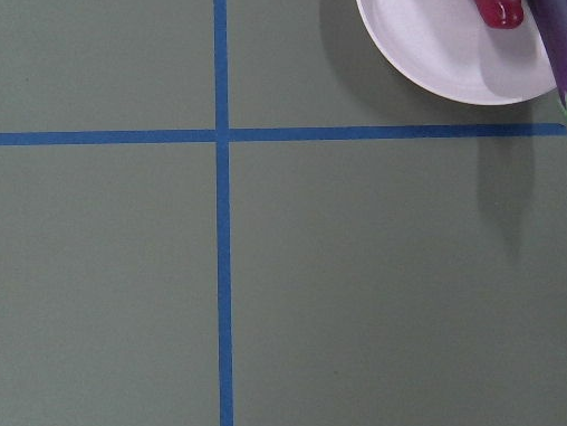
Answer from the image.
1. The surface at (558,142) is how far from the camera? A rough figure will do. Say it as you would aloud.
four hundred twelve millimetres
2. Can you estimate how far the surface at (170,366) is from the surface at (417,287)? A rough figure will do. Say it as you would aloud.
one hundred ninety-nine millimetres
3. How far does the surface at (214,163) lie from the point of view of this shot? A rough figure will do. Say it as you would aloud.
four hundred millimetres
